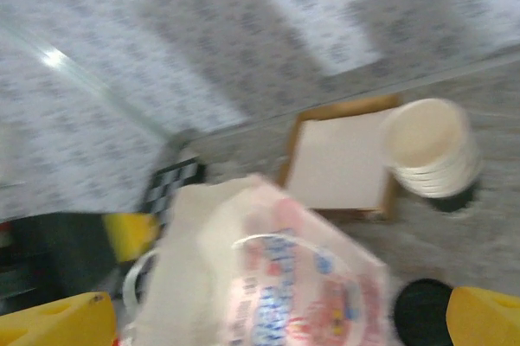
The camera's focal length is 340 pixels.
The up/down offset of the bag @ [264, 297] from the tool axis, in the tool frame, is 13.7 centimetres down.
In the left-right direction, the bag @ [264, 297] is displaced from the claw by 1.2 centimetres to the left.
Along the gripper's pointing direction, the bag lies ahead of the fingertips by 14.2 centimetres.
